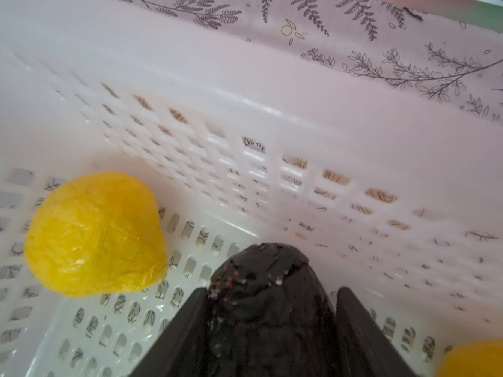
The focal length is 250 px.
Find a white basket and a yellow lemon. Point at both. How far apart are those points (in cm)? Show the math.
White basket: pixel (472, 226), depth ~ 5.3 cm
Yellow lemon: pixel (94, 247), depth ~ 9.9 cm
Gap in the image plane ~ 11.3 cm
Depth gap = 9.9 - 5.3 = 4.6 cm
Total distance = sqrt(gap in the image plane**2 + depth gap**2) = sqrt(11.3**2 + 4.6**2) = 12.2 cm
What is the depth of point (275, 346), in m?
0.073
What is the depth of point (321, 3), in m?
0.172
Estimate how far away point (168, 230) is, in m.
0.145
